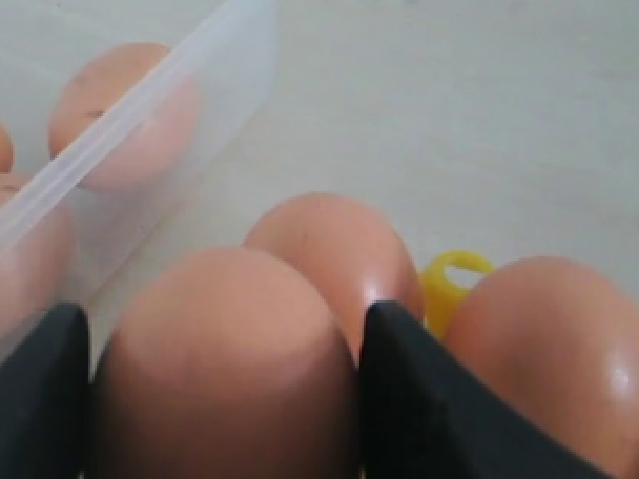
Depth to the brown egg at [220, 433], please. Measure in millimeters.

about 90 mm

